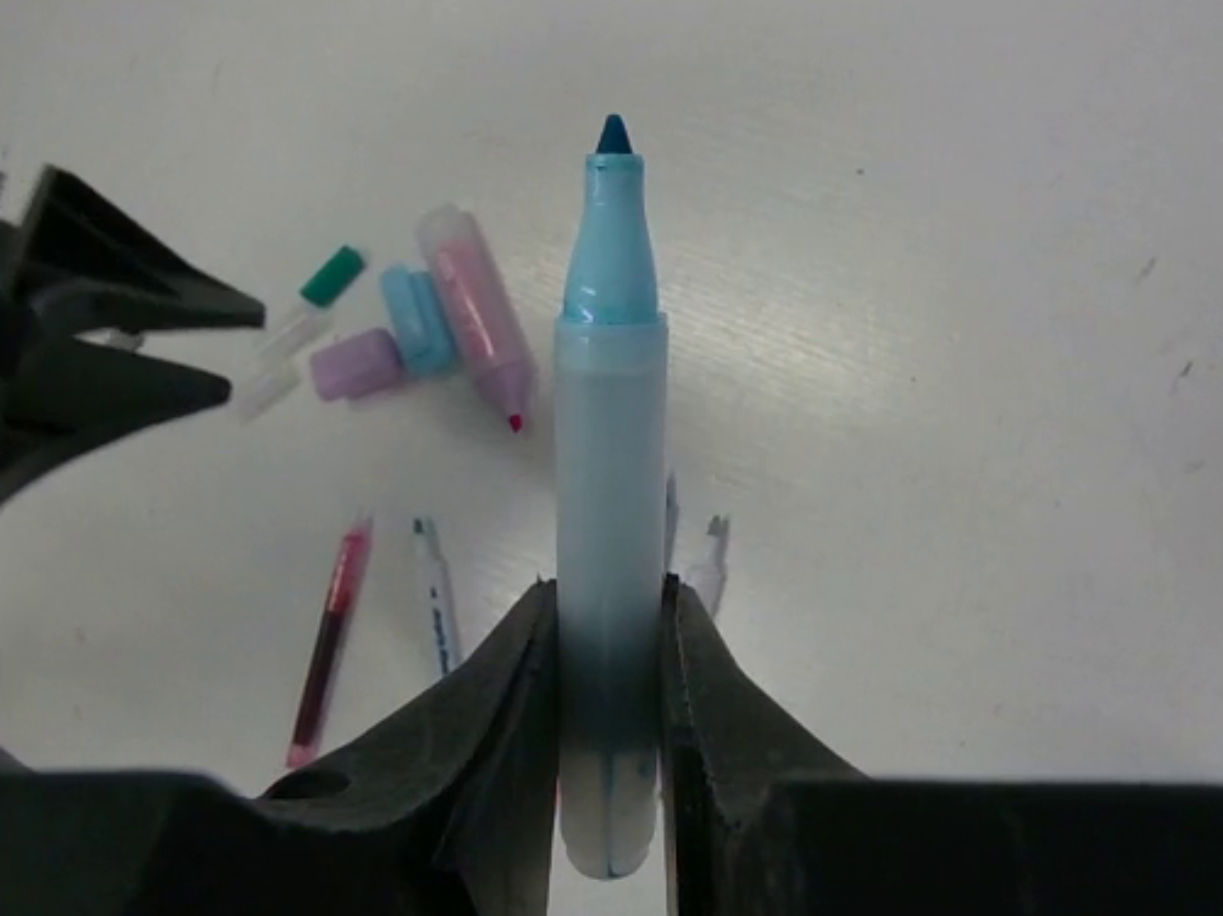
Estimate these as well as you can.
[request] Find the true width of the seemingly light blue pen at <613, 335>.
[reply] 1.4 centimeters
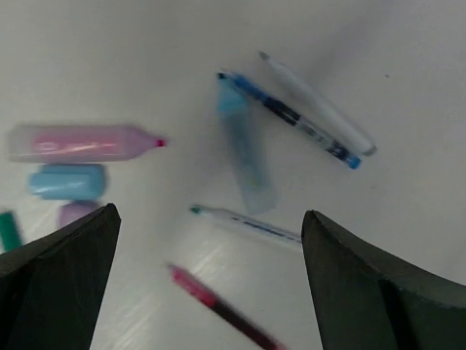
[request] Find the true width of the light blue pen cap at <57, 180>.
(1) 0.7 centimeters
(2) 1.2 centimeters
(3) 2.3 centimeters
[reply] (3) 2.3 centimeters
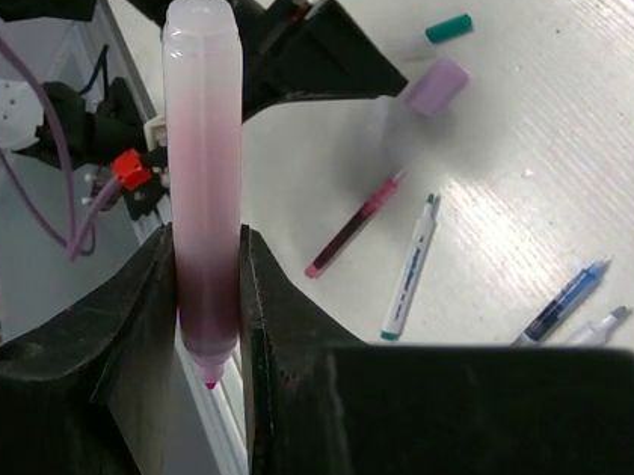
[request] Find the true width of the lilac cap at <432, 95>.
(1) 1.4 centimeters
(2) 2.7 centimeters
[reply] (2) 2.7 centimeters
